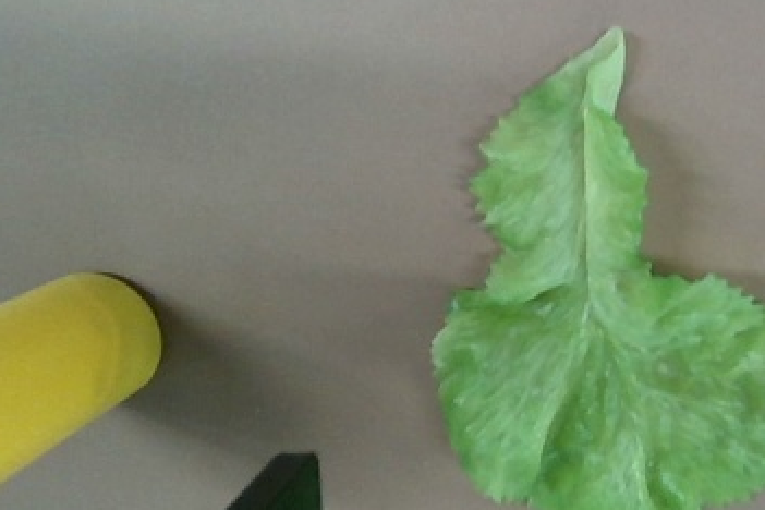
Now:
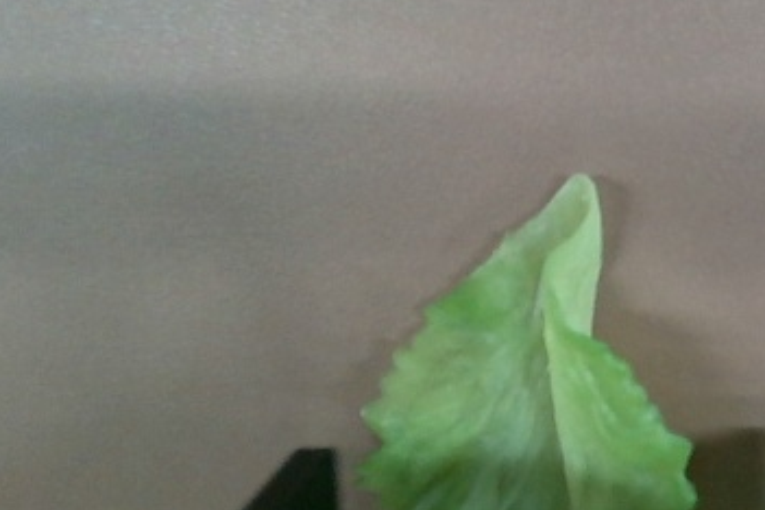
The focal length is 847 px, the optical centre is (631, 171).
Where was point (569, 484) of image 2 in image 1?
[587, 203]
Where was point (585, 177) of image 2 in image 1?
[618, 29]
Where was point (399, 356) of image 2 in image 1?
[501, 120]
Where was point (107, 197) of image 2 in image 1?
[342, 12]
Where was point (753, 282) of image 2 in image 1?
[708, 104]
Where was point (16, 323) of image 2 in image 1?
[280, 81]
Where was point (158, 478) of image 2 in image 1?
[348, 183]
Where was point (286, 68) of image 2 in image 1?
out of view
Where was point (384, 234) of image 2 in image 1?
[499, 51]
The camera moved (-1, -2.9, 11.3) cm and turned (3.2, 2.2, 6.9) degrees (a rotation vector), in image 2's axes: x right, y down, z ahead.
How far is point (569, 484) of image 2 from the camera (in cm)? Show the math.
In image 1: (587, 203)
Lens distortion: small
Without the rotation = (587, 203) rotated by (-3.2, -2.2, -6.9) degrees = (561, 258)
Shift in y = 258 - 484 = -226 px
Pixels from centre = 258 - 171 = 87 px
Depth = (focal length * move down - pixels from centre * move ahead) / shift = (847 * (-2.9) - 87 * 11.3) / (-226) = (-2456.3 - 983.1) / (-226) = -3439.4 / (-226) = 15.2 cm
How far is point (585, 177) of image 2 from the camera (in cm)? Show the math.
In image 1: (618, 29)
Lens distortion: small
Without the rotation = (618, 29) rotated by (-3.2, -2.2, -6.9) degrees = (572, 81)
Shift in y = 81 - 177 = -96 px
Pixels from centre = 81 - 171 = -90 px
Depth = (focal length * move down - pixels from centre * move ahead) / shift = (847 * (-2.9) - (-90) * 11.3) / (-96) = (-2456.3 - (-1017)) / (-96) = -1439.3 / (-96) = 15.0 cm
